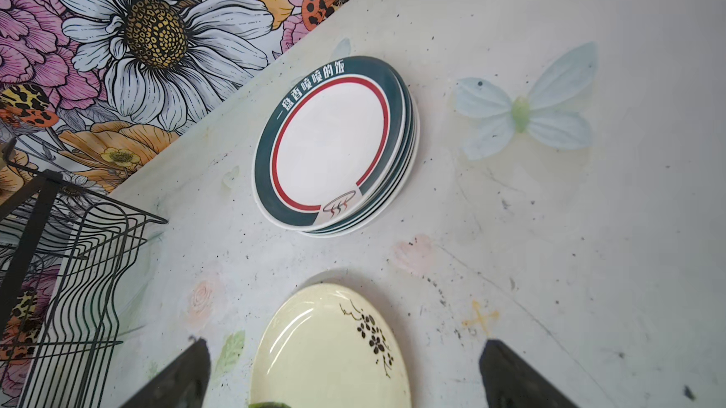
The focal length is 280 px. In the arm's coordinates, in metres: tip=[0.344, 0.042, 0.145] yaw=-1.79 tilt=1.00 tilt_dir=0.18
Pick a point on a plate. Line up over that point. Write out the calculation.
Plate: pixel (330, 380)
Where the gripper would land: (440, 342)
Error right in the image ~ -0.094 m
Error up in the image ~ -0.027 m
Image right, in the arm's axes = (cos(yaw), sin(yaw)) = (cos(-1.79), sin(-1.79)) = (-0.217, -0.976)
Image up, in the arm's axes = (-sin(yaw), cos(yaw)) = (0.976, -0.217)
Move = error right * image right + error up * image up = -0.094 * (-0.217, -0.976) + (-0.027) * (0.976, -0.217) = (-0.006, 0.098) m
Target = tip + move = (0.344, 0.042) + (-0.006, 0.098) = (0.338, 0.140) m
Distance to move = sqrt((-0.006)**2 + 0.098**2) = 0.098 m
Already lined up (within 0.02 m)? 0.098 >= 0.02, so no
